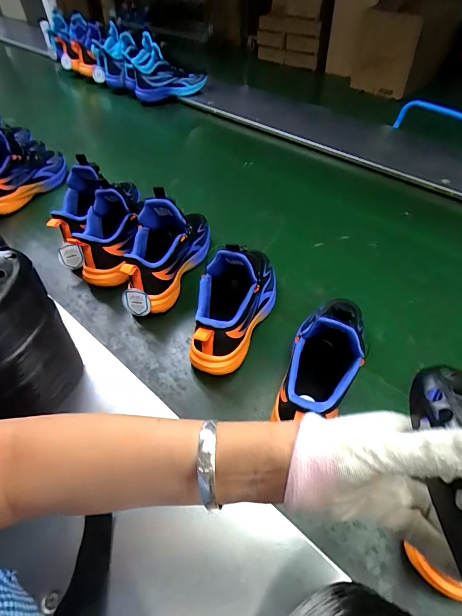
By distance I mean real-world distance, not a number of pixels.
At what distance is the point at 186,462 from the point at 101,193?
1.694 feet

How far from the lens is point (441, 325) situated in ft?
1.951

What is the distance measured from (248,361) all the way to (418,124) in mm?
1487

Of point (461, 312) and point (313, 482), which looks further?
point (461, 312)

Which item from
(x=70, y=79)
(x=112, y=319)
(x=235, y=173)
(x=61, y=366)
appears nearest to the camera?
(x=61, y=366)

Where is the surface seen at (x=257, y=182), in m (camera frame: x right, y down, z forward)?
(0.072, -0.338, 0.949)

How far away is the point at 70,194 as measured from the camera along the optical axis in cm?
70.0

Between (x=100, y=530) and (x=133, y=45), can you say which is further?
(x=133, y=45)

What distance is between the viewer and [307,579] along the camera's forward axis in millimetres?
348

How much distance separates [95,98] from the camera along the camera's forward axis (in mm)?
1453

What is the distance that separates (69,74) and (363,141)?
4.219 ft

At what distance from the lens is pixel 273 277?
0.612 m

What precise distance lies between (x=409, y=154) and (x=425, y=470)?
1681mm

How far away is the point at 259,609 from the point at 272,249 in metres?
0.558

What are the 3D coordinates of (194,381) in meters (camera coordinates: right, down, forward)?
(-0.054, 0.108, 0.519)

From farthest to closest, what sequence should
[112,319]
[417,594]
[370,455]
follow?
[112,319], [417,594], [370,455]

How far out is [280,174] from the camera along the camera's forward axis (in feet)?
3.157

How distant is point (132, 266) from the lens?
1.700 ft

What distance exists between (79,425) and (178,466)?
0.085 metres

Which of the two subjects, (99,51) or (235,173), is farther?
(99,51)

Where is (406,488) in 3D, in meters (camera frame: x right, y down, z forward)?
(0.120, 0.123, 0.242)

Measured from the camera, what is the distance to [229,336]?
47.7cm

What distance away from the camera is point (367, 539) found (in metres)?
0.385
